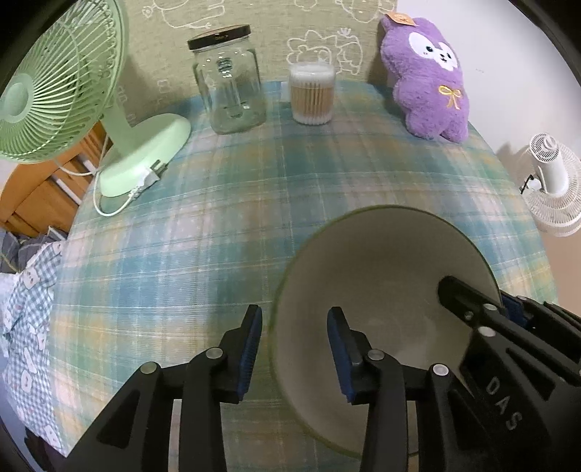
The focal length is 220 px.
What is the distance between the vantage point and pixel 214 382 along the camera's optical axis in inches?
2.40

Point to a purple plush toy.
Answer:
[427,80]

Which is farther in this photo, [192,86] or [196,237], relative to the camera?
[192,86]

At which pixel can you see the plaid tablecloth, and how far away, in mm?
(217, 217), 196 mm

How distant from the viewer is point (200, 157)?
0.236 metres

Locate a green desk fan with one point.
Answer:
(55, 90)

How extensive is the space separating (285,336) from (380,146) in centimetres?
23.7

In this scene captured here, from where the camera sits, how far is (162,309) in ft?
0.532

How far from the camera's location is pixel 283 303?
0.341 ft

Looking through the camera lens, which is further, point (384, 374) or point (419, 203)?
point (419, 203)

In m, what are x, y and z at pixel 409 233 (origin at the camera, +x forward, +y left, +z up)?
(0.113, -0.066, 0.011)

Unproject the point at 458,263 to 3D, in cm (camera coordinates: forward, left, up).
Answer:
(10.0, -9.2, -0.5)

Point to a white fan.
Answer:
[548,181]

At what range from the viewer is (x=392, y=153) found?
8.87 inches

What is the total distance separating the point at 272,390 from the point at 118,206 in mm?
272

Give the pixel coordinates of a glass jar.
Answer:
(229,83)

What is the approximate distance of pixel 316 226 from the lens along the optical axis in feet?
0.614

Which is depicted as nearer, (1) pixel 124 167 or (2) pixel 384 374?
(2) pixel 384 374

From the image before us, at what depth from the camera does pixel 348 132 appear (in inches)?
9.52

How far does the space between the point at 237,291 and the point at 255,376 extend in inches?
2.58

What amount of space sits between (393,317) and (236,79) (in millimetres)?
261

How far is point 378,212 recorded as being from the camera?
11.2cm
